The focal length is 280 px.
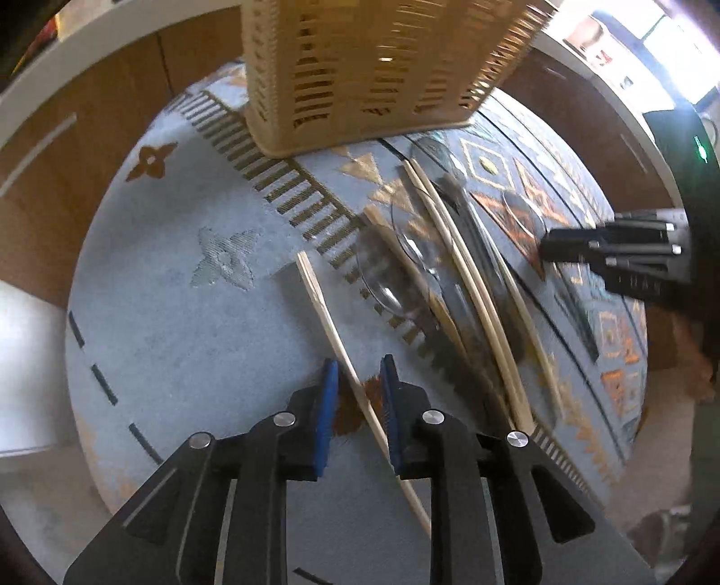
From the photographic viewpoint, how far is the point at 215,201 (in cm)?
13.5

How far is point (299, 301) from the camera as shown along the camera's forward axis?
133 millimetres

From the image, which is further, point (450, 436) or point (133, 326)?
point (133, 326)

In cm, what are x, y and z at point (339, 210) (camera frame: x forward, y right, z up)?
(14.9, -1.1, 4.9)

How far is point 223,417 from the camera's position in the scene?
0.367 ft

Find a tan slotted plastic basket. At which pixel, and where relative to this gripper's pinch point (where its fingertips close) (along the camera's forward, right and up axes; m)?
[374, 72], offset (-0.019, 0.008, 0.155)

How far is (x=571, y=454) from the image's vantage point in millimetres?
149

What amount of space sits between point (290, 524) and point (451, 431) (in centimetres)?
10.6

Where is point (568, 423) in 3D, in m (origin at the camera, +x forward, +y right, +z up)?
(0.154, 0.162, -0.098)

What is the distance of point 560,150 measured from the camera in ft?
0.785

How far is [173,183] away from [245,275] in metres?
0.082

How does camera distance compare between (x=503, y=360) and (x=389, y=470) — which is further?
(x=503, y=360)

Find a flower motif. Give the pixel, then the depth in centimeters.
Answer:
(225, 259), 12.9 centimeters

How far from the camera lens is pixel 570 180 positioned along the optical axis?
227 millimetres

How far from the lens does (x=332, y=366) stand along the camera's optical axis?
0.380 ft

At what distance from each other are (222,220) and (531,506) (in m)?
0.172

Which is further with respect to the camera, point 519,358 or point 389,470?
point 519,358

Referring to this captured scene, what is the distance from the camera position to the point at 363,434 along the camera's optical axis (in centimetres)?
12.5

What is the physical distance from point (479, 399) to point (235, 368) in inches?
5.21
